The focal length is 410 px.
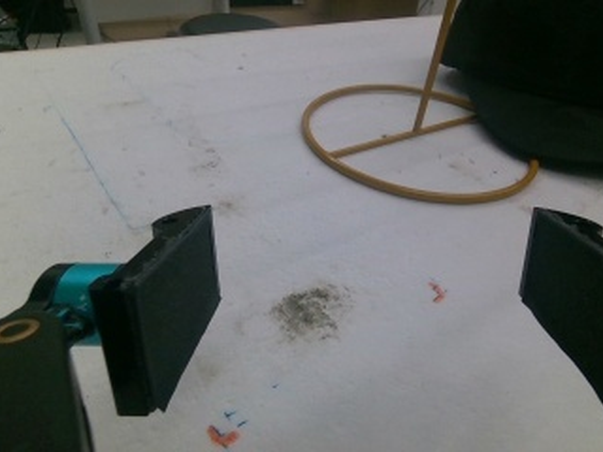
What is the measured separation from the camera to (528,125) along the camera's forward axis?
0.301m

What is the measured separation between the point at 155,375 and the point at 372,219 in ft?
0.508

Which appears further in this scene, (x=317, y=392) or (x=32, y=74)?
(x=32, y=74)

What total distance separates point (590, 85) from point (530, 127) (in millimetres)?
84

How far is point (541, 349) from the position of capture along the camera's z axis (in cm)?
15.0

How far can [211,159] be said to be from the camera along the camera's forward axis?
0.248 m

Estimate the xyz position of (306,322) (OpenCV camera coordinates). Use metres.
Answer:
(0.002, 0.037, 0.155)

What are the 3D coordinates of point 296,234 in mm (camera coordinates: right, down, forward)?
(-2, 4, 197)

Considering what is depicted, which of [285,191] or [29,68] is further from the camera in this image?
[29,68]

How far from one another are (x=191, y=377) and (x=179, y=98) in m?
0.240

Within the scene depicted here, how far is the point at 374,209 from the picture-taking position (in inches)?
8.55

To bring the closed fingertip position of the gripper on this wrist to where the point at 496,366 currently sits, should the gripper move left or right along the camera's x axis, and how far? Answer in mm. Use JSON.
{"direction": "right", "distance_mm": 52}

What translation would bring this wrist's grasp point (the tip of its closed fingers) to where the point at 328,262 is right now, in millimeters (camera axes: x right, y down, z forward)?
(-6, 9, 70)

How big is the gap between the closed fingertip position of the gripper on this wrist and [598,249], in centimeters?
5.5

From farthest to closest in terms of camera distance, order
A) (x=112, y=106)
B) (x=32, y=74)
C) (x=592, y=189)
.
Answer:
(x=32, y=74) → (x=112, y=106) → (x=592, y=189)

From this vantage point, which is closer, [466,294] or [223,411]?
[223,411]

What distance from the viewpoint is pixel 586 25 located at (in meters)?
0.307

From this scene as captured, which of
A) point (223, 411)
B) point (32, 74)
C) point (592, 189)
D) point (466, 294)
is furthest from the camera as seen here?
point (32, 74)

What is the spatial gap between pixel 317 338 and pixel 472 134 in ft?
0.751

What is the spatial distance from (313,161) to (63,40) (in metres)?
2.091

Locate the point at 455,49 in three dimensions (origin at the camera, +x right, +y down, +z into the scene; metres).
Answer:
(0.143, -0.164, 0.369)

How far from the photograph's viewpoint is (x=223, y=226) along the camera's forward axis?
0.649ft

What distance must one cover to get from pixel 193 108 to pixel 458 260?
0.217 metres

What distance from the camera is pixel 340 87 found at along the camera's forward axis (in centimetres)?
36.5

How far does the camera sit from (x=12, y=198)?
20.5cm

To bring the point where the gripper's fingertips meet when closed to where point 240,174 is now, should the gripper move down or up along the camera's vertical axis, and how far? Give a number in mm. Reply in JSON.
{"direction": "up", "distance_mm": 37}

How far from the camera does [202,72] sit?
14.41 inches
